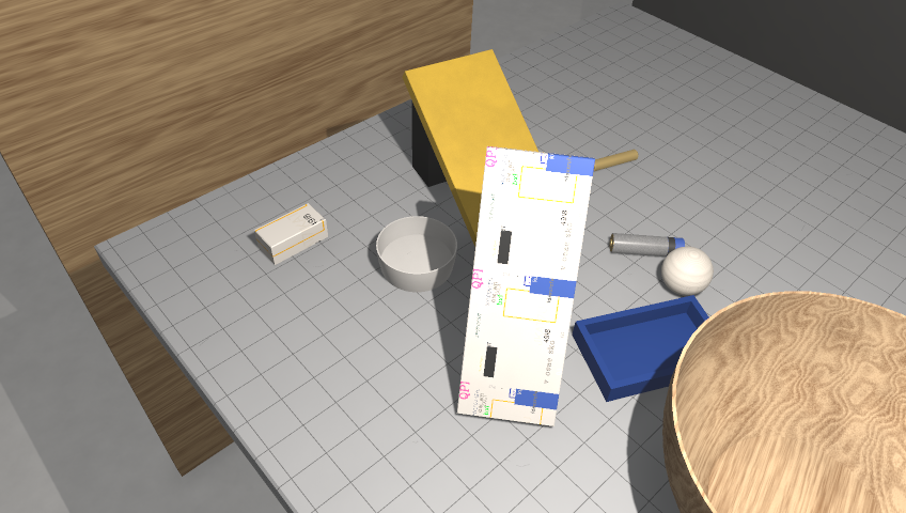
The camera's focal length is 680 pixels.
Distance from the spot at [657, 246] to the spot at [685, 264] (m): 0.051 metres
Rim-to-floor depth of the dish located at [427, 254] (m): 0.020 metres
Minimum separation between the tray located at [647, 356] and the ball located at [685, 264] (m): 0.003 metres
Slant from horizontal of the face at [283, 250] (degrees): 90 deg
